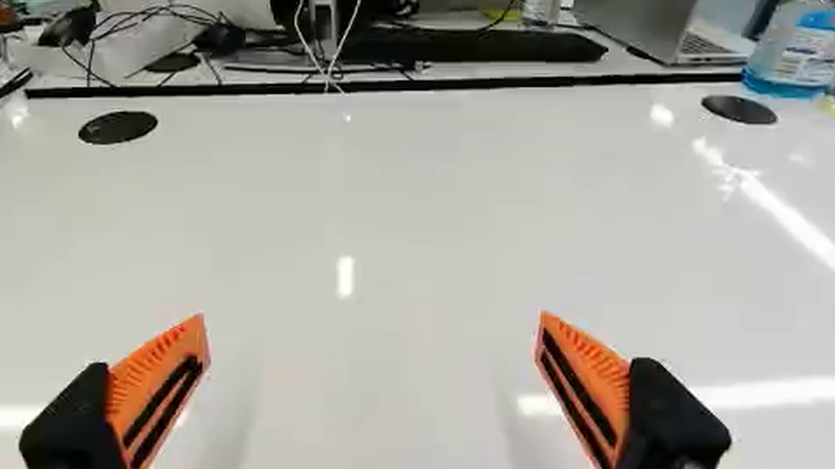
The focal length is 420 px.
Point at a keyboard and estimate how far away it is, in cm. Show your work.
Position in the image: (407, 46)
Edges: (344, 46), (602, 46)
Apparent size = 602 − 344 = 258 px
Physical size ≈ 42.9 cm
Distance = focal length × physical size / apparent size = 420 × 42.9 / 258 = 69.8 cm
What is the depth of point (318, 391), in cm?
25.4
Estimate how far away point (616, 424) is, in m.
0.121
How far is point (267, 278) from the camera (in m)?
0.325
